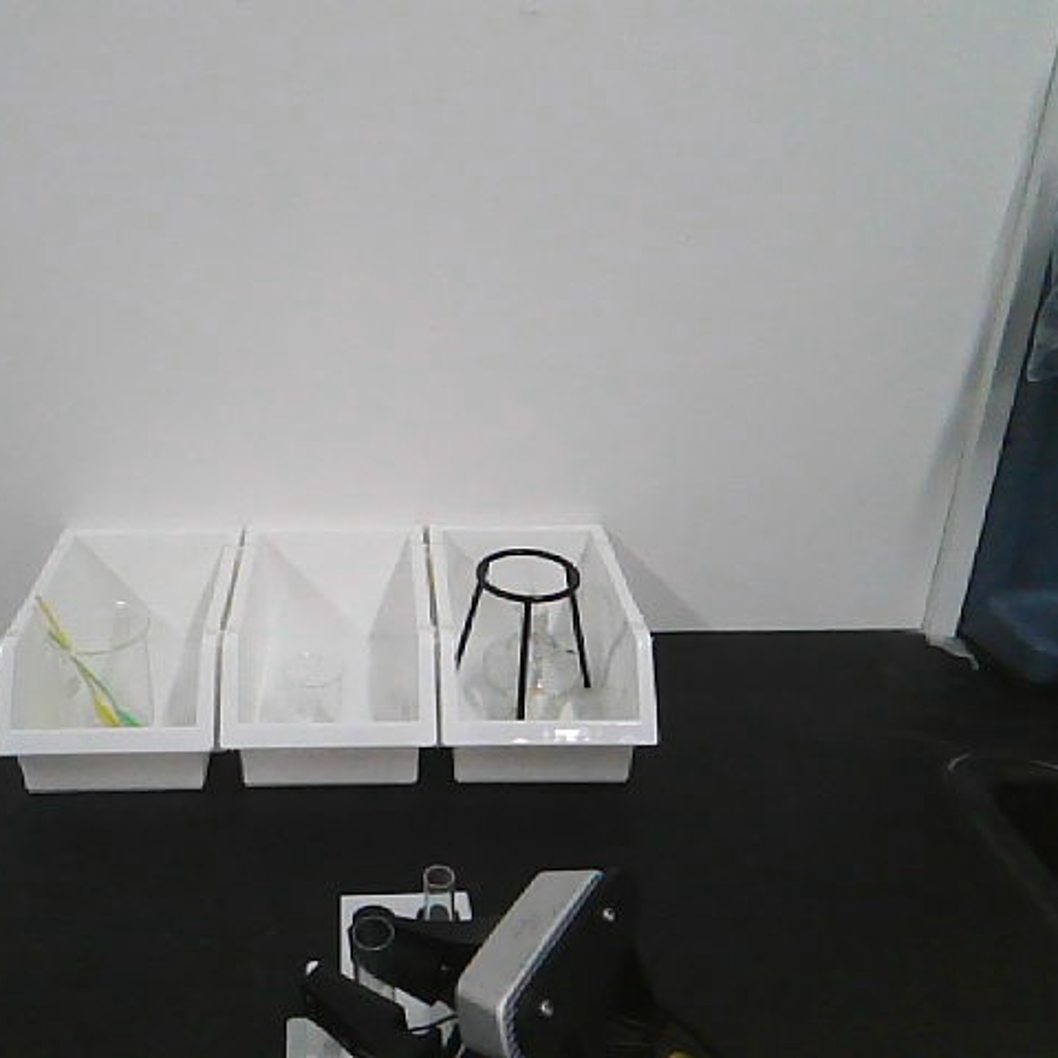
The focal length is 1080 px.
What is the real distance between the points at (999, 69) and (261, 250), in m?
0.57
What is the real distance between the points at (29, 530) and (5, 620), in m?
0.10
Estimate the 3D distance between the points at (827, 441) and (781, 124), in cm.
27.1
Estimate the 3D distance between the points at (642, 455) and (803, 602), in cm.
22.6
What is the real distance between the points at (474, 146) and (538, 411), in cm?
22.0
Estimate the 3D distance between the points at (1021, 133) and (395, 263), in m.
0.48
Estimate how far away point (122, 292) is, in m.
0.87
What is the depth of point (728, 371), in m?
0.91
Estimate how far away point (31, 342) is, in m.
0.88
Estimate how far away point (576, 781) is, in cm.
80.5
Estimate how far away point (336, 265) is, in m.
0.86
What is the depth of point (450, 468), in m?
0.94
